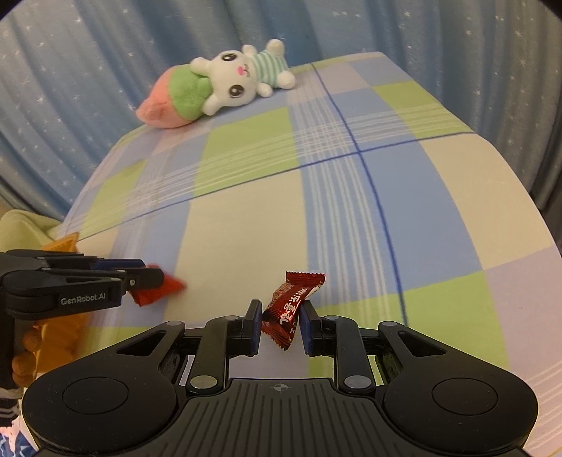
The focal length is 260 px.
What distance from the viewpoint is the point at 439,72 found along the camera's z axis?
57.6 centimetres

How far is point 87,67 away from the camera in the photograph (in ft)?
1.640

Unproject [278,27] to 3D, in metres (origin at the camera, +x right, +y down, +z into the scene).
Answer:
(-0.004, -0.565, 0.518)

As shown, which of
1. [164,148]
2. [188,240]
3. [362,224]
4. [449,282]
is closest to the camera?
[449,282]

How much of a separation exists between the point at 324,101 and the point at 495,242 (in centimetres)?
32.8

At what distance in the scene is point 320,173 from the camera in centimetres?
28.3

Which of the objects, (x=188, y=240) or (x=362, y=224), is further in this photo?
(x=188, y=240)

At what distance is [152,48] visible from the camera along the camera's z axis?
52.4cm

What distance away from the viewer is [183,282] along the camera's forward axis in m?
0.258

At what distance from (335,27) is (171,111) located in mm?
447

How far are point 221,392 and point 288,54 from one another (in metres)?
0.760

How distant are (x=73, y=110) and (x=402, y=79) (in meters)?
0.992

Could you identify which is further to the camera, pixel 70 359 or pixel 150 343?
pixel 70 359

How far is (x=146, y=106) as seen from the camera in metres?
0.431

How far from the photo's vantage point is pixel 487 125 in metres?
0.613

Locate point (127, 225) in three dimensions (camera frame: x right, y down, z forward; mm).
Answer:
(-239, -28, 360)

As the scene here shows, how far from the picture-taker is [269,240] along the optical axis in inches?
9.98
